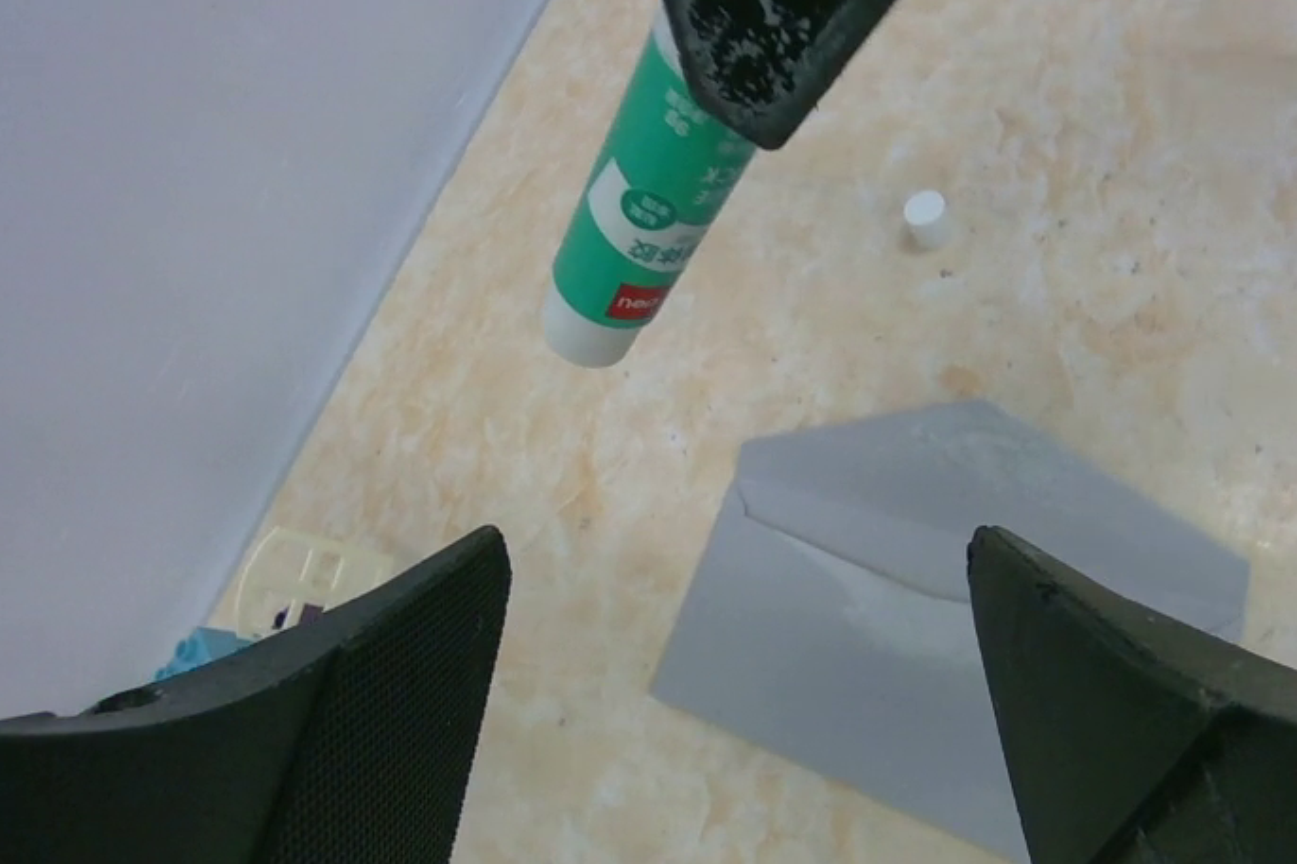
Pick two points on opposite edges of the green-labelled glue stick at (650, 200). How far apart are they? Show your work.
Real size ≈ 1.8 cm
Opposite edges: (591, 176), (707, 225)
Size in pixels = √((707 − 591)² + (225 − 176)²) = 126 px
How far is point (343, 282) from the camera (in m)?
0.60
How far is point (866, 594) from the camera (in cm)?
35.1
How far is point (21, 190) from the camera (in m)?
0.44
